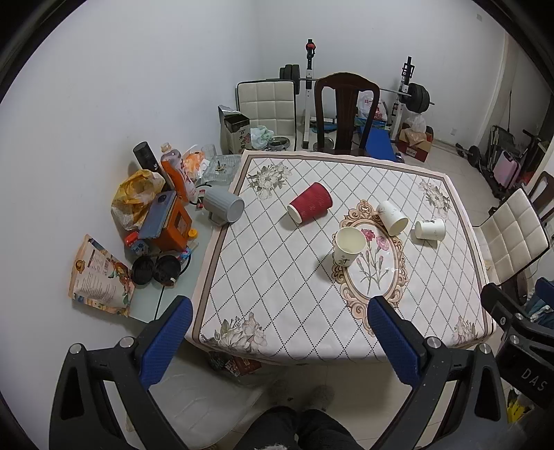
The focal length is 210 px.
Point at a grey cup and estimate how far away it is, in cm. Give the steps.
Pixel: (224, 207)
Edge pixels: (203, 198), (240, 216)
Span in pixels = √((240 − 203)² + (216 − 198)²) = 41 px
Physical span ≈ 12.3 cm
Distance = focal length × physical span ÷ span in pixels = 210 × 12.3 ÷ 41 = 63.0 cm
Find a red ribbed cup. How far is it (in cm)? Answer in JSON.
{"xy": [311, 204], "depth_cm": 57.1}
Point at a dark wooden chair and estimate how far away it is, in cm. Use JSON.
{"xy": [343, 111], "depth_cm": 115.0}
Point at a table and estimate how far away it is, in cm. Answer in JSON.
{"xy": [284, 312], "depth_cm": 47.8}
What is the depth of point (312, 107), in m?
2.15
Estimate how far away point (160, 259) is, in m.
0.56
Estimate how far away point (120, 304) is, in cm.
45.0
